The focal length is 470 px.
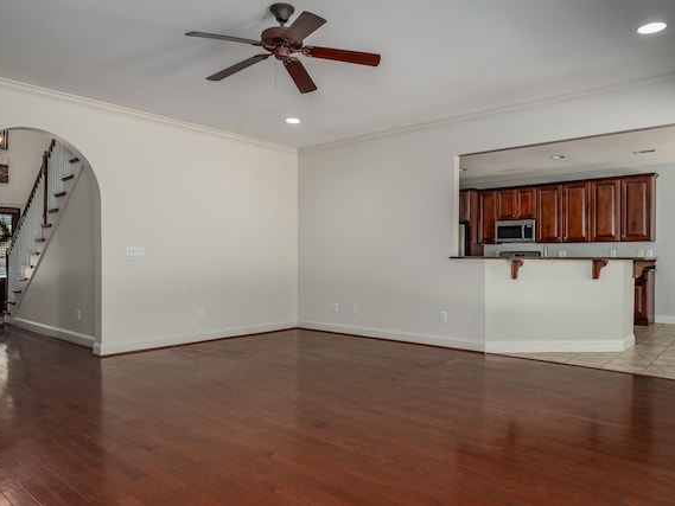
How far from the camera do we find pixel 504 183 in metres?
8.93

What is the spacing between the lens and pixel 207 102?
195 inches

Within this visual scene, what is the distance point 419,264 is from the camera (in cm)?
583

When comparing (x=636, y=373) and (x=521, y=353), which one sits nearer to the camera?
(x=636, y=373)

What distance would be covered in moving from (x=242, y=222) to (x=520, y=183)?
5302 mm

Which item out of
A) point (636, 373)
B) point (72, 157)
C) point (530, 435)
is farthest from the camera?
point (72, 157)

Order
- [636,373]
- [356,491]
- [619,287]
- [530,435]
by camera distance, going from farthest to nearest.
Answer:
1. [619,287]
2. [636,373]
3. [530,435]
4. [356,491]

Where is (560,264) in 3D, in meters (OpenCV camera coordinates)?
(2.50, 0.13, 5.29)

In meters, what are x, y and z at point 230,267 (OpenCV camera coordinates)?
(-1.43, 0.19, 6.30)

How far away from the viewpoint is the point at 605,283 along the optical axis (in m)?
5.17

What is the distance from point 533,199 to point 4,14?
7.71 meters

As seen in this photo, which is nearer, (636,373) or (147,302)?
(636,373)

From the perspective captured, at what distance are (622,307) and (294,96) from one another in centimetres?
416

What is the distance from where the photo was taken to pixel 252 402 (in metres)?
3.50

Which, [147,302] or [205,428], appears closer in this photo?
[205,428]

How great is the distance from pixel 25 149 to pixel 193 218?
18.0ft

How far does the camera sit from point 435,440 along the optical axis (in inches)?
110

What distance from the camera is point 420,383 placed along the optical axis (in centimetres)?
404

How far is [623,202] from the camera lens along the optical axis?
748 centimetres

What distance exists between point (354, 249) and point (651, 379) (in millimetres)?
3643

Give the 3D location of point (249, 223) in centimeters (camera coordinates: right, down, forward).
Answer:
(-122, -41, 654)

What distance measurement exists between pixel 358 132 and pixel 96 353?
408cm

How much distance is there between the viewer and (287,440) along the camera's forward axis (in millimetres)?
2785
